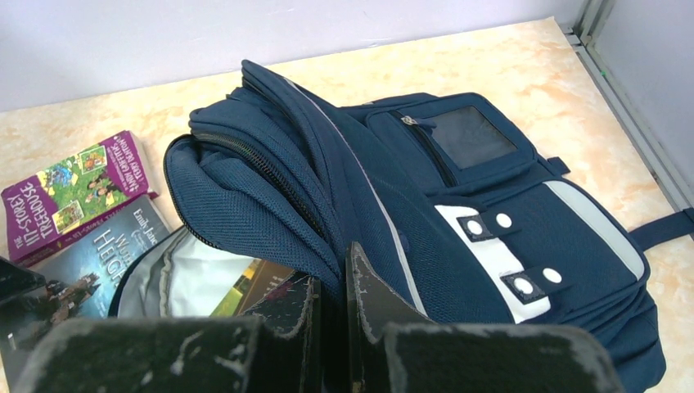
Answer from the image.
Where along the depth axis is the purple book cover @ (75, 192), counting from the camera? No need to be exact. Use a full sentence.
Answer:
Along the camera's viewing axis, the purple book cover @ (75, 192) is 20 inches out.
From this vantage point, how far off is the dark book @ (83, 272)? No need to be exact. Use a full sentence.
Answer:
Seen from the camera, the dark book @ (83, 272) lies at a depth of 17 inches.
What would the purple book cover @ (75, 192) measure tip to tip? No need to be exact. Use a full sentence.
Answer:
The true length of the purple book cover @ (75, 192), not its pixel size, is 8 inches.
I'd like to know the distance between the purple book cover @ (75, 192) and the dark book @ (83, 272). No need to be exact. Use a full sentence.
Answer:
In the real scene, the purple book cover @ (75, 192) and the dark book @ (83, 272) are separated by 5 inches, point to point.
